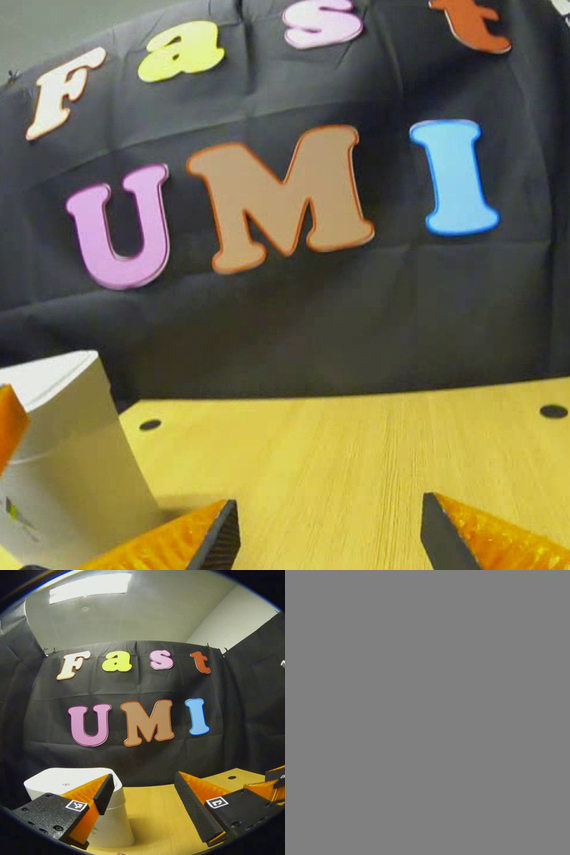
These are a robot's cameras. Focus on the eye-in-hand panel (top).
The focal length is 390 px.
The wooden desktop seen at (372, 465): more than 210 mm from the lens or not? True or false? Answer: true
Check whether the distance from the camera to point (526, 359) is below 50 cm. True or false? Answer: false
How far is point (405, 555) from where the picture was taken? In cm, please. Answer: About 29.5 cm from the camera.
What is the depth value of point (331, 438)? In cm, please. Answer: It's roughly 59.7 cm from the lens.
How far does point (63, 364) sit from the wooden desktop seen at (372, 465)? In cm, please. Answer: 44.1 cm
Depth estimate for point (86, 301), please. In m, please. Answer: Its depth is about 0.908 m.
